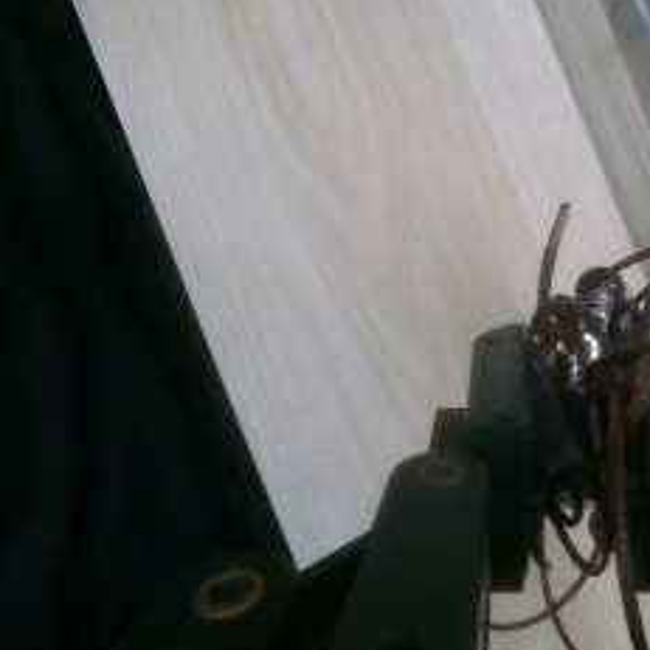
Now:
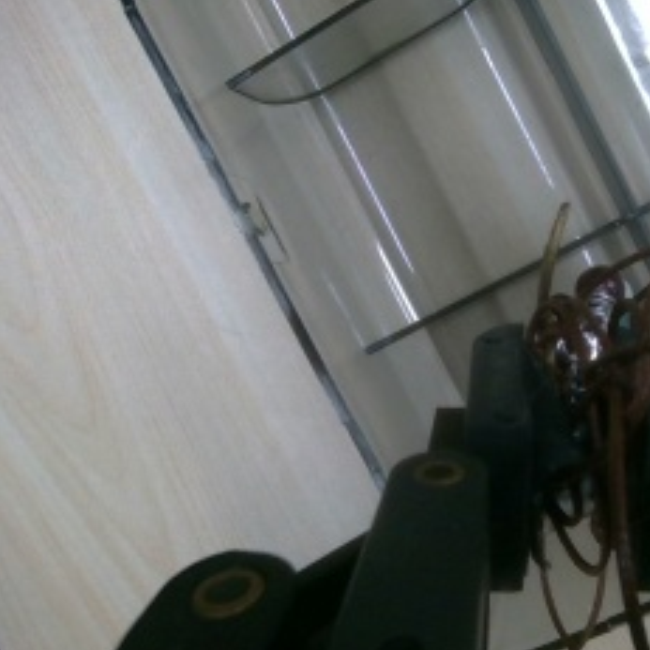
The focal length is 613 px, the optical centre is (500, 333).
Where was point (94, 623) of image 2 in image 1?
[361, 462]
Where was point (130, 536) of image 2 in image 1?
[410, 382]
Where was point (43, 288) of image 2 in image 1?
[372, 162]
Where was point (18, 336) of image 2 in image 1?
[341, 201]
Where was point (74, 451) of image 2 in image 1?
[372, 304]
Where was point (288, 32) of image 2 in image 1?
out of view
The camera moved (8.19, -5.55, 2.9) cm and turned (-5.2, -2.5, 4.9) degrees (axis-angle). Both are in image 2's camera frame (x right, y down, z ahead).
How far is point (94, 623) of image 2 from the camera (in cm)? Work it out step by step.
In image 1: (361, 462)
Lens distortion: small
Without the rotation = (361, 462) rotated by (5.2, 2.5, -4.9) degrees = (400, 414)
Disparity in x = 400 − 94 = 306 px
Pixels from centre = 400 − 500 = -100 px
Depth = (focal length × move right − pixels from centre × move ahead) ÷ disparity = (613 × 8.19 − (-100) × 2.9) ÷ 306 = (5020.47 − (-290)) ÷ 306 = 5310.47 ÷ 306 = 17.4 cm
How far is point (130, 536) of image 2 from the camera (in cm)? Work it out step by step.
In image 1: (410, 382)
Lens distortion: small
Without the rotation = (410, 382) rotated by (5.2, 2.5, -4.9) degrees = (440, 333)
Disparity in x = 440 − 130 = 310 px
Pixels from centre = 440 − 500 = -60 px
Depth = (focal length × move right − pixels from centre × move ahead) ÷ disparity = (613 × 8.19 − (-60) × 2.9) ÷ 310 = (5020.47 − (-174)) ÷ 310 = 5194.47 ÷ 310 = 16.8 cm
